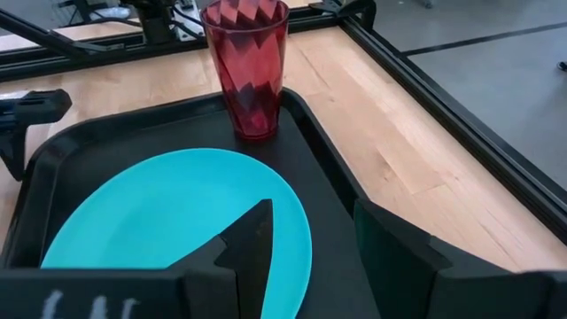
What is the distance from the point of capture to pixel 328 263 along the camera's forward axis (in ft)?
0.921

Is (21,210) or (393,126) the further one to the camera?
(393,126)

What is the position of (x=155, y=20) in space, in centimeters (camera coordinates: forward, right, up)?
(50.3, -22.8, 24.7)

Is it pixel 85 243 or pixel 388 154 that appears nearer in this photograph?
pixel 85 243

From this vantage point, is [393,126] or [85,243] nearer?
[85,243]

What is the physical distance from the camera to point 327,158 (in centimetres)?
35.0

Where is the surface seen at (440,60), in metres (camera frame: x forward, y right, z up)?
(2.085, 1.141, 0.733)

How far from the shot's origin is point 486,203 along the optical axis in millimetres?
323

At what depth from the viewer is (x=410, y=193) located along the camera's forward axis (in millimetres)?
332

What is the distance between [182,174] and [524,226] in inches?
15.07

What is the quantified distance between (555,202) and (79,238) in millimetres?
488

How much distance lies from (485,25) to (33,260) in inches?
126.64

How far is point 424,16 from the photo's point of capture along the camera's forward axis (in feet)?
8.440

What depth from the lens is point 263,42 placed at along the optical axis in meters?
0.287

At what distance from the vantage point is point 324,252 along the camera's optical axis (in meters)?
0.287

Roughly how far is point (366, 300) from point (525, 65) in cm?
256.6

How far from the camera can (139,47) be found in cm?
51.9

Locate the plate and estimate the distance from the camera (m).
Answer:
[177, 213], 0.311 m
